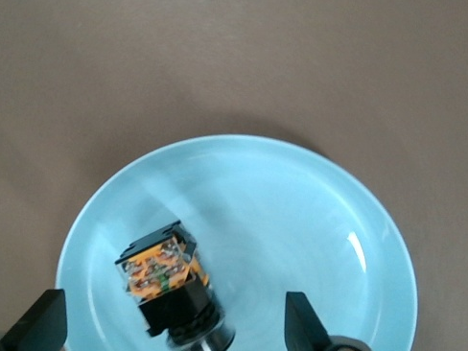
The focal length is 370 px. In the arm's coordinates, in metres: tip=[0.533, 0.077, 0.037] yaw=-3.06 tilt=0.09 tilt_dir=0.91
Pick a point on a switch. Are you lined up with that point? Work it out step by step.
Switch: at (168, 287)
Going straight down, the gripper lands at: (179, 291)
Gap right in the picture ~ -0.006 m
Gap up in the picture ~ 0.001 m
Picture right, in the arm's axes = (cos(yaw), sin(yaw)) = (cos(-3.06), sin(-3.06)) = (-0.997, -0.082)
Picture up, in the arm's axes = (-sin(yaw), cos(yaw)) = (0.082, -0.997)
Move = gap right * picture right + gap up * picture up = -0.006 * (-0.997, -0.082) + 0.001 * (0.082, -0.997) = (0.006, -0.001) m
Target = tip + move = (0.533, 0.077) + (0.006, -0.001) = (0.539, 0.076) m
Length of the move = sqrt(0.006**2 + (-0.001)**2) = 0.006 m
Lined up (within 0.02 m)? 0.006 < 0.02, so yes
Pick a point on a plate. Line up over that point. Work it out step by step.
Plate: at (292, 215)
Going straight down, the gripper lands at: (179, 291)
Gap right in the picture ~ 0.058 m
Gap up in the picture ~ 0.031 m
Picture right, in the arm's axes = (cos(yaw), sin(yaw)) = (cos(-3.06), sin(-3.06)) = (-0.997, -0.082)
Picture up, in the arm's axes = (-sin(yaw), cos(yaw)) = (0.082, -0.997)
Move = gap right * picture right + gap up * picture up = 0.058 * (-0.997, -0.082) + 0.031 * (0.082, -0.997) = (-0.055, -0.036) m
Target = tip + move = (0.533, 0.077) + (-0.055, -0.036) = (0.478, 0.041) m
Length of the move = sqrt((-0.055)**2 + (-0.036)**2) = 0.066 m
Lined up before moving (within 0.02 m)? 0.066 >= 0.02, so no
